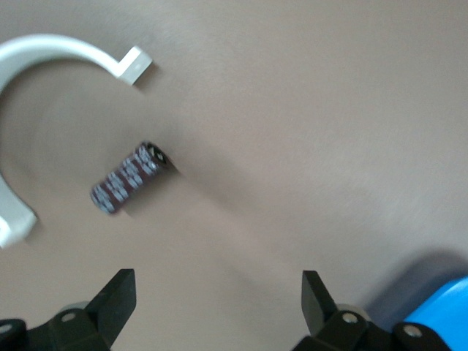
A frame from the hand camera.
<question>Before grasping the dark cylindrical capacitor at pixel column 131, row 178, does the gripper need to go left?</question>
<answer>yes</answer>
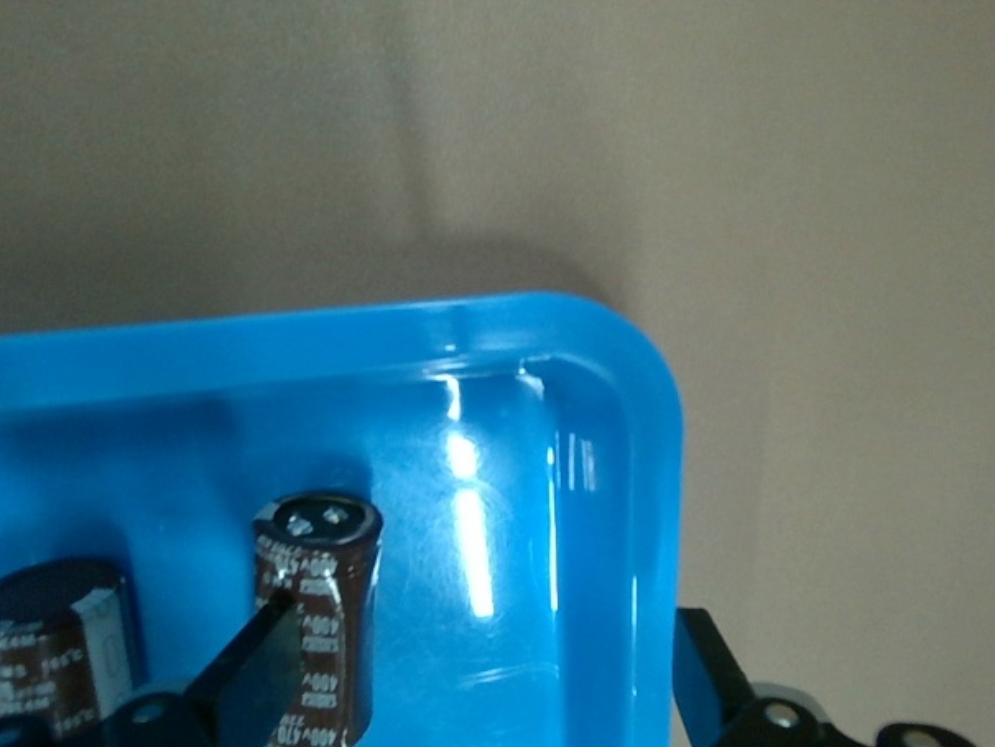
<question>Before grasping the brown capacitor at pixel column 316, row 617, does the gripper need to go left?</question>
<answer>yes</answer>
